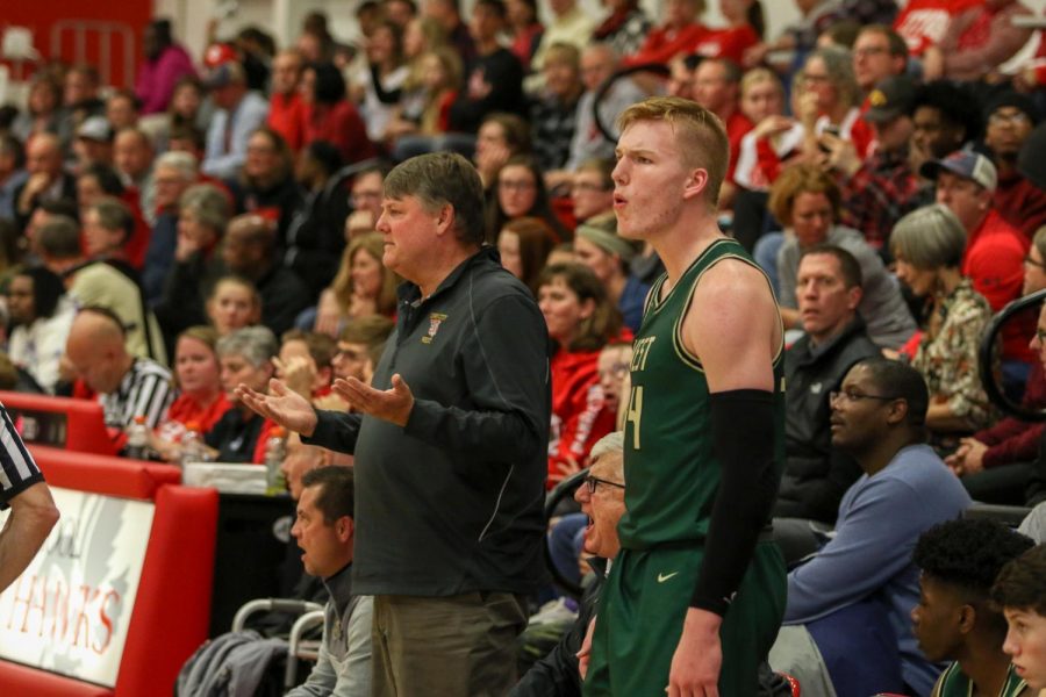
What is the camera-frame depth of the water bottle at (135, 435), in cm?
1670.3
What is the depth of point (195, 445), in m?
16.328
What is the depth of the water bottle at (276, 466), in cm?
1432.8
